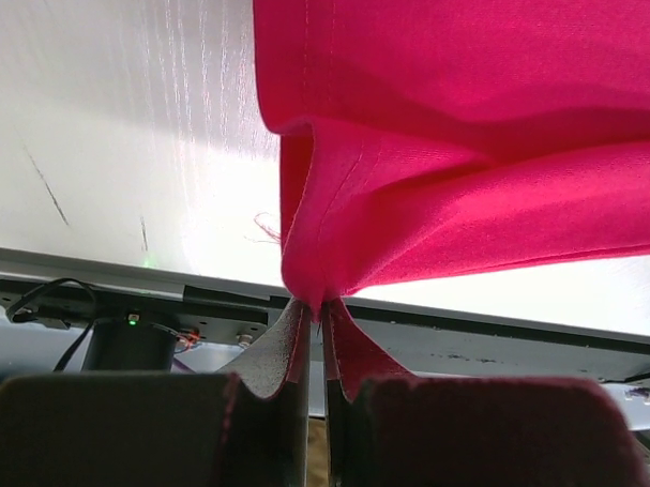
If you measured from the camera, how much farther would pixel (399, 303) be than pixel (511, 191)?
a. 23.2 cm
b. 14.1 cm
b
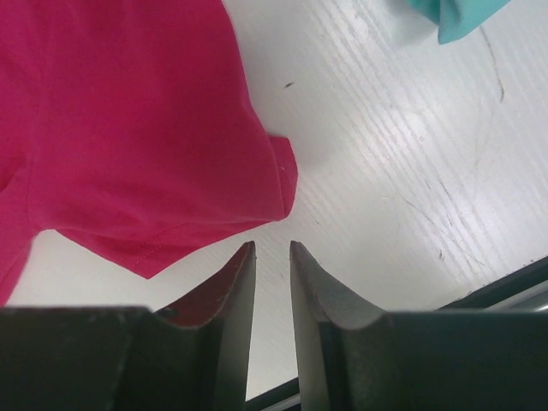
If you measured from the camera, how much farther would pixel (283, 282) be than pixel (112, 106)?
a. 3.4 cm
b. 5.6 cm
b
